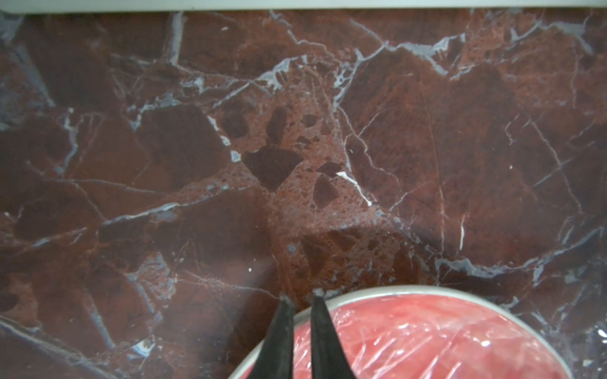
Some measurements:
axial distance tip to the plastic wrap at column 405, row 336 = 0.9 centimetres
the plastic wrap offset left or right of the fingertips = Right by 5.8 centimetres
